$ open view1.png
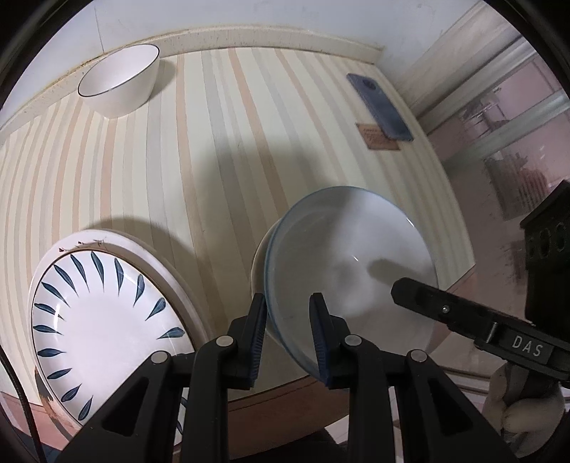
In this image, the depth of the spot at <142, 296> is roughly 14.4 cm.
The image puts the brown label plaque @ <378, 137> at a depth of 29.2 cm.
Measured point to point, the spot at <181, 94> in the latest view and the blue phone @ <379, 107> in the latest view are 31.8 cm apart.
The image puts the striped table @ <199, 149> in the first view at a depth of 21.2 cm.
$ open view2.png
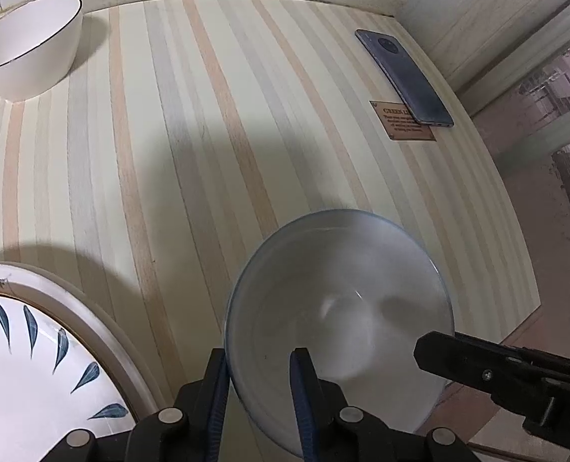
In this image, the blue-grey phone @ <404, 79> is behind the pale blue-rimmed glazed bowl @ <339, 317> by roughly 17.1 cm.
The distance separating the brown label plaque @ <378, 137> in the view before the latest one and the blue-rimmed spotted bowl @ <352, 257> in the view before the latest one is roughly 23.7 cm.
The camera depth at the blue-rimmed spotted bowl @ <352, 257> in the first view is 15.9 cm.
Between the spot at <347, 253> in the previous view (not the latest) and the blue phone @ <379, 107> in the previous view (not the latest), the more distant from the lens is the blue phone @ <379, 107> in the previous view (not the latest).
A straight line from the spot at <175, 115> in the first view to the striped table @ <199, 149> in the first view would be 6.8 cm long.
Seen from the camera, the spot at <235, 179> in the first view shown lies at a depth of 21.7 cm.
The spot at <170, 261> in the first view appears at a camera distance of 18.4 cm.
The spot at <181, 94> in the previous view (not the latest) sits 21.8 cm from the camera.
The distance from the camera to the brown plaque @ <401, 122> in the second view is 30.6 cm.
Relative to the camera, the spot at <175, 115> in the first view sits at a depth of 21.2 cm.
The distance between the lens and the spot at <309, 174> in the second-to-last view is 24.2 cm.
